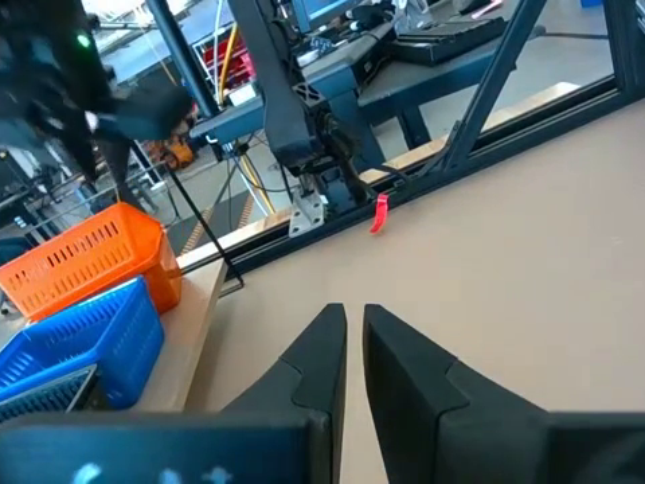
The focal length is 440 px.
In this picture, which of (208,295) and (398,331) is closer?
(398,331)

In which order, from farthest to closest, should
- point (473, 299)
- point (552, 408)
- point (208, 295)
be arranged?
1. point (208, 295)
2. point (473, 299)
3. point (552, 408)

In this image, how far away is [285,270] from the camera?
0.56m

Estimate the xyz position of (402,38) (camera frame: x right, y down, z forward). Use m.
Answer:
(0.182, -0.465, 0.999)

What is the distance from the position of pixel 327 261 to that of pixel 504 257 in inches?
8.32

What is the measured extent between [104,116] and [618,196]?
431mm

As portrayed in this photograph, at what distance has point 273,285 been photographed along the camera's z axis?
53.4 cm

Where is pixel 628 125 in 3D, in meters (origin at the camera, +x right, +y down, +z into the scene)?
(0.332, -0.126, 0.475)

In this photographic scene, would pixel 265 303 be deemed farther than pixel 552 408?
Yes

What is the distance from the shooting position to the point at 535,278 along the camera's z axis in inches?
13.35

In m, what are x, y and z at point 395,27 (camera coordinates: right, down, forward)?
(0.180, -0.529, 1.079)

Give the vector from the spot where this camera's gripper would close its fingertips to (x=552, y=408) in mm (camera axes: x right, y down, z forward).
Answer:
(121, 73, 134)

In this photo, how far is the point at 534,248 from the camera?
0.37 m

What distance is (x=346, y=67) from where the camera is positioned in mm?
837

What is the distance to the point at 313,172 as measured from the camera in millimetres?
529

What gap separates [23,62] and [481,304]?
377 millimetres

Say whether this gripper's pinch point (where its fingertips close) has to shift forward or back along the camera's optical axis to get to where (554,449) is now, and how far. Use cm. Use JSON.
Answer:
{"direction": "back", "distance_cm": 7.4}

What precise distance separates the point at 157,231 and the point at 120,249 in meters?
0.05

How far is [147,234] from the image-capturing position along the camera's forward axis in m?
0.50

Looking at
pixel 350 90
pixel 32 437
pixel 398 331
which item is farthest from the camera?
pixel 350 90

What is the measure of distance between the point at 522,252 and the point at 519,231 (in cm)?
3.4

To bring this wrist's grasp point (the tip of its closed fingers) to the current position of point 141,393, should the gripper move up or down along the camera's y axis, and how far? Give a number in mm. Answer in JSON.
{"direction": "down", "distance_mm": 108}

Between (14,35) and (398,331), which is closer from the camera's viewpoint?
(398,331)

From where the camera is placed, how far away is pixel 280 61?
46.6cm

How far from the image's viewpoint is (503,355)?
290 millimetres

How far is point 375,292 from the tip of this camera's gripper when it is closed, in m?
0.32

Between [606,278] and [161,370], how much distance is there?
36.6cm
